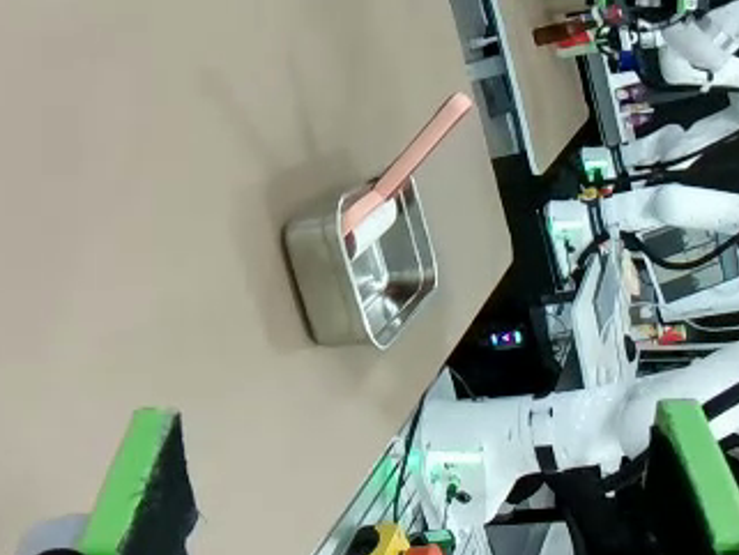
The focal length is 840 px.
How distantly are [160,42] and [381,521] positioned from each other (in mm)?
708

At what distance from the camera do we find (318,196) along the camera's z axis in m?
0.714

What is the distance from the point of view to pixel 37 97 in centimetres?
42.4

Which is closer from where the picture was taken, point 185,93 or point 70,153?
point 70,153

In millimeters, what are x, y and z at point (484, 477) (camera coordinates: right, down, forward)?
(159, 284, 1152)

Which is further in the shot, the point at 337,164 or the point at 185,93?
the point at 337,164

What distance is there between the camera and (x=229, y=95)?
606mm

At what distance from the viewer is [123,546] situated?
11.2 cm

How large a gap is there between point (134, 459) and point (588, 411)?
1.032 m

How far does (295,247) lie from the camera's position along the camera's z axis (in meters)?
0.638

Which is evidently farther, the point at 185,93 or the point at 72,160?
the point at 185,93

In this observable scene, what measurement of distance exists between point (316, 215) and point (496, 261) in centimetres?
58.5

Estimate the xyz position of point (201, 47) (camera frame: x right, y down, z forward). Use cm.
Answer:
(-12.2, -16.3, 57.8)

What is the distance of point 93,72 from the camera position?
0.470 m

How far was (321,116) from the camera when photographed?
737mm

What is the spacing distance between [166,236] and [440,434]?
738mm

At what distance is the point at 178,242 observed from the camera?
20.74 inches
